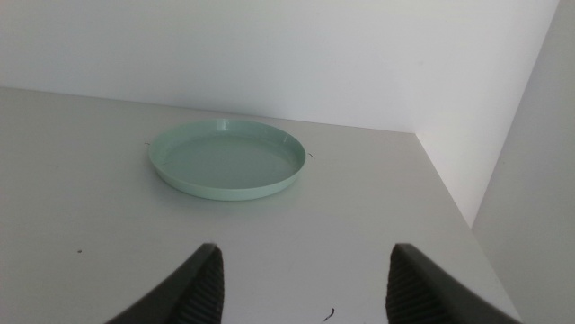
> In the direction the gripper is pointing, how far off is the pale mint green bowl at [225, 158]?
around 37.0 cm
> State whether the pale mint green bowl appears left or right of the gripper.
left
